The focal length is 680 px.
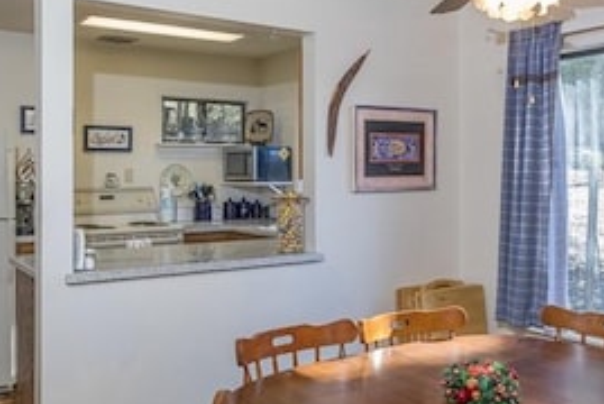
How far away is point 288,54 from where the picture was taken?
18.5 ft

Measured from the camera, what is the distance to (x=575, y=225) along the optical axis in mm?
3726

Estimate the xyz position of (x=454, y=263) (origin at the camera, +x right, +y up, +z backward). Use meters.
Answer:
(0.95, -0.38, -4.25)

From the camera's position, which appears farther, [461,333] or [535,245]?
[535,245]

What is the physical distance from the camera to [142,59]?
5449 mm

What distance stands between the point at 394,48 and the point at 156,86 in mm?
2356

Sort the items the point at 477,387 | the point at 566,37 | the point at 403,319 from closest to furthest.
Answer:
the point at 477,387 → the point at 403,319 → the point at 566,37

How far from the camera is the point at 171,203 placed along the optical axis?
5494 millimetres

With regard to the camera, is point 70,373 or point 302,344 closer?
point 302,344

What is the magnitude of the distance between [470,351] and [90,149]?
3.64 metres

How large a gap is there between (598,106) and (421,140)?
3.23ft

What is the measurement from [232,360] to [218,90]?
3074 millimetres

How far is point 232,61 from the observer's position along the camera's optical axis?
5949mm

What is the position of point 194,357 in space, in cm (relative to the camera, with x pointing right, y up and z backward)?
(-51, -74, -326)

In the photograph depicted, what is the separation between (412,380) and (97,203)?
3.69 m

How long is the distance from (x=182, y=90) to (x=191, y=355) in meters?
2.96

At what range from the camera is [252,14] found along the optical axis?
336 cm

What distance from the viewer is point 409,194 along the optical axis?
402cm

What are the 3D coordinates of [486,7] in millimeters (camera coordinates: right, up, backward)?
(598, 633, -2181)

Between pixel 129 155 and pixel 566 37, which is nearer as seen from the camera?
pixel 566 37

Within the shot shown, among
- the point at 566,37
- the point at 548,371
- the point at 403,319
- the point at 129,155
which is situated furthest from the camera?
the point at 129,155

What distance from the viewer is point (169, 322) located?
3179 millimetres

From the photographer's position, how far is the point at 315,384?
2.14 meters
